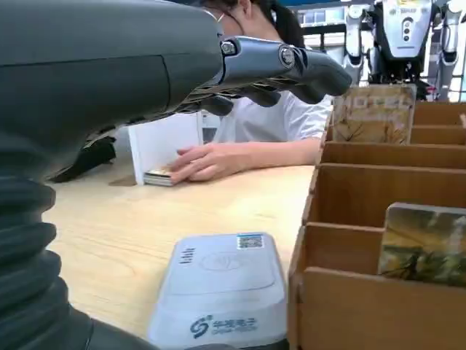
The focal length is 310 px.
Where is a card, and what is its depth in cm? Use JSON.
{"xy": [371, 118], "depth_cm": 21.4}
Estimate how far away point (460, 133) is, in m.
0.21
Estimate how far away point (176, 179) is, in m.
0.50
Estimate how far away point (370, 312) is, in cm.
14.0
